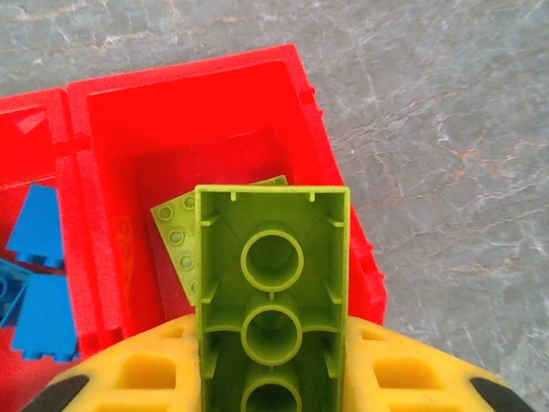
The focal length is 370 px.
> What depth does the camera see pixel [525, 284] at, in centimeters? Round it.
Approximately 26 centimeters.
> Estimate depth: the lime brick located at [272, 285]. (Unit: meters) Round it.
Estimated at 0.08 meters.
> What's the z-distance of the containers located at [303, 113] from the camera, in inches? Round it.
7 inches from the camera.
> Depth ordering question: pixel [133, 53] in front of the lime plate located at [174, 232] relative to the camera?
No
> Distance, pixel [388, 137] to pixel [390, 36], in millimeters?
Somewhere around 92 millimeters.
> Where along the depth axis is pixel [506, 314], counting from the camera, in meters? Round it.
Maybe 0.25 meters.
